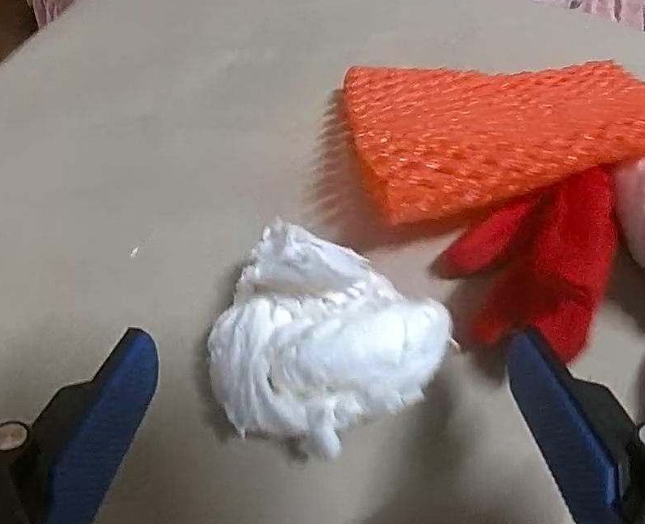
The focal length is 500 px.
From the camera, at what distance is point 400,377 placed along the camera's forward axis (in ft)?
0.39

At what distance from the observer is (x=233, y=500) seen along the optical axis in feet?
0.40

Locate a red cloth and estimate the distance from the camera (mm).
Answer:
(541, 274), 134 mm

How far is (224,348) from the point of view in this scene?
0.13 meters

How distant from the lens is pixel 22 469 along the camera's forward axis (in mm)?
68

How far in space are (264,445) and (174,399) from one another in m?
0.03

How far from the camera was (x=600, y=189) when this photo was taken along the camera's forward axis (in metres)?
0.15

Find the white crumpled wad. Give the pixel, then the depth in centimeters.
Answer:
(321,347), 11.9 centimeters

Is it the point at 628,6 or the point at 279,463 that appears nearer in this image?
the point at 279,463

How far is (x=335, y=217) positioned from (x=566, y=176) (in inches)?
3.29

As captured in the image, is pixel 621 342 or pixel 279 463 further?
pixel 621 342

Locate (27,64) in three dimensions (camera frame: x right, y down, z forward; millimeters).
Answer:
(-182, -115, 251)

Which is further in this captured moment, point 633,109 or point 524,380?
point 633,109

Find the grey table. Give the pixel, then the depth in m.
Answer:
[2, 176], 0.192 m

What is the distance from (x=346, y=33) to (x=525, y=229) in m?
0.18

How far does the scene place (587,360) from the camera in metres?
0.15

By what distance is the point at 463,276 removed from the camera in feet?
0.55

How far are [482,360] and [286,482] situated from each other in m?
0.07

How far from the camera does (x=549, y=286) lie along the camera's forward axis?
133 millimetres

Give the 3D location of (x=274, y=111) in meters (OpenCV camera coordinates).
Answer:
(-0.022, -0.068, 0.222)
